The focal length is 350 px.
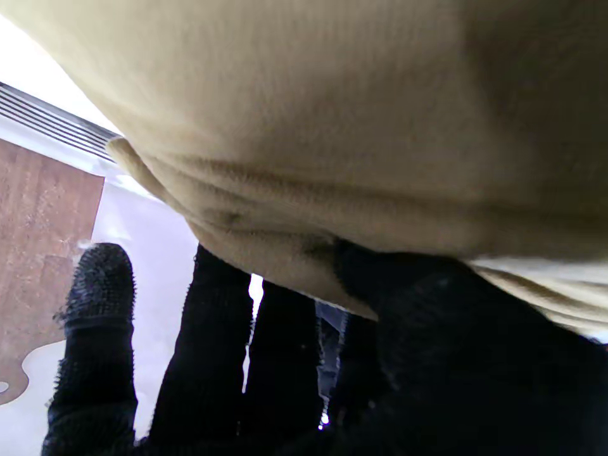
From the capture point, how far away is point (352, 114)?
0.07 meters

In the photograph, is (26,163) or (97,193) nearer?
(26,163)

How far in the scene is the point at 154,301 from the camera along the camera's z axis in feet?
1.87

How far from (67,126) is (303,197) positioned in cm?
48.5

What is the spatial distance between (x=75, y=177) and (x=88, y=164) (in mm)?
29

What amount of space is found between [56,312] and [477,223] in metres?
0.51

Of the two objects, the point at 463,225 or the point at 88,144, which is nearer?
the point at 463,225

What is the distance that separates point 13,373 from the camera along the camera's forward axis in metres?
0.38

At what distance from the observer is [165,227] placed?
58.9 centimetres

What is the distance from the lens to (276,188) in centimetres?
7.6

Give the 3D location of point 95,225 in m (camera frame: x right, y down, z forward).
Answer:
(-0.301, -0.004, 0.468)

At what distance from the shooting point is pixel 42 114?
15.69 inches

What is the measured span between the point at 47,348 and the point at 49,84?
0.33m

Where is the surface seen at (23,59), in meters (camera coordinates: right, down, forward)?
(-0.254, -0.154, 0.286)

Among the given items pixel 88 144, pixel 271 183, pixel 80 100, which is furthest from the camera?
pixel 88 144

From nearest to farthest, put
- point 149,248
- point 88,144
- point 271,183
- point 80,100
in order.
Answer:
1. point 271,183
2. point 80,100
3. point 88,144
4. point 149,248

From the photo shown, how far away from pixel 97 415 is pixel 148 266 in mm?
523

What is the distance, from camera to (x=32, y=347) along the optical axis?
1.302ft

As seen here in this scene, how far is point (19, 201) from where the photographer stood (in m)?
0.38

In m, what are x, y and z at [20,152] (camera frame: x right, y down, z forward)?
(-0.342, -0.091, 0.381)

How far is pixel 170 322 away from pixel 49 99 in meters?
0.40

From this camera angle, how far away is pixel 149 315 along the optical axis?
56.0 cm

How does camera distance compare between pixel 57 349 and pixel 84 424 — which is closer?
pixel 84 424
